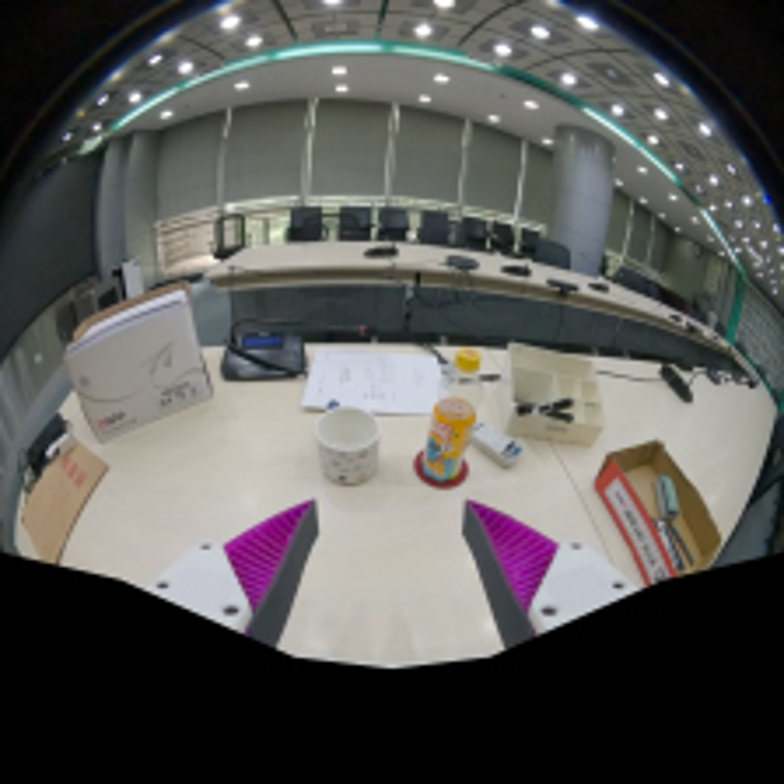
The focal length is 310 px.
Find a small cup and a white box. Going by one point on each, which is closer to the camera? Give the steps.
Small cup: pixel (348, 435), depth ≈ 50.0 cm
White box: pixel (134, 362), depth ≈ 41.8 cm
Compare the depths: 41.8 < 50.0
Closer to the camera: white box
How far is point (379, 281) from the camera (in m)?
1.690
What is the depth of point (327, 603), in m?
0.294
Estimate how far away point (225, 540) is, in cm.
33.9
